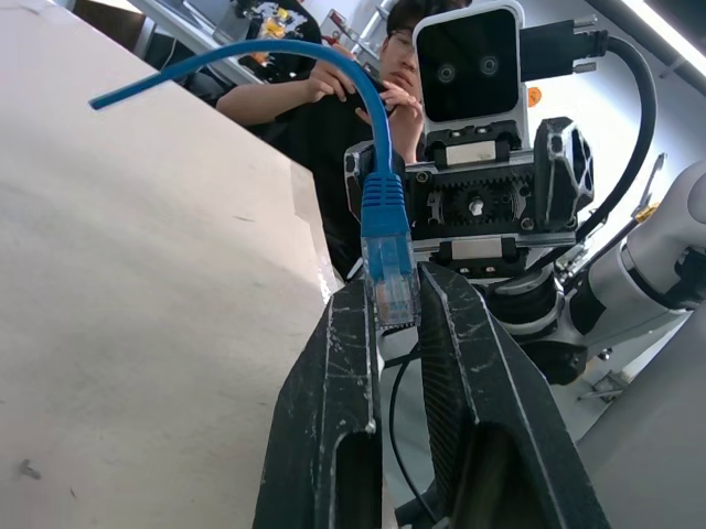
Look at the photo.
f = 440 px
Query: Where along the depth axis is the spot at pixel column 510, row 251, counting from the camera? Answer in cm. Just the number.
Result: 16
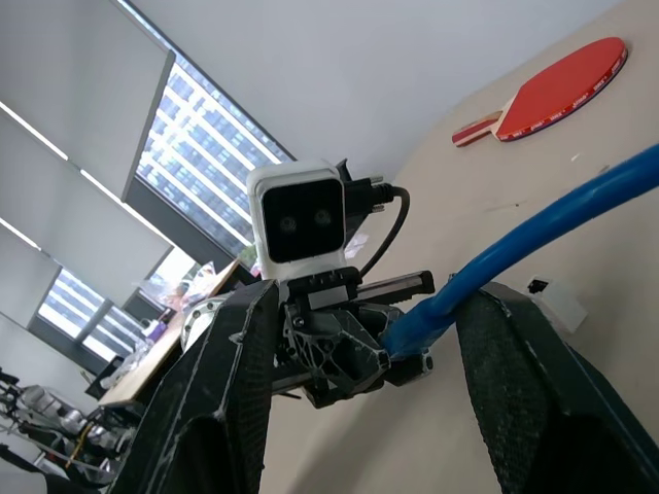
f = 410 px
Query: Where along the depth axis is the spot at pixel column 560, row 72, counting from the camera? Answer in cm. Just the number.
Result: 48
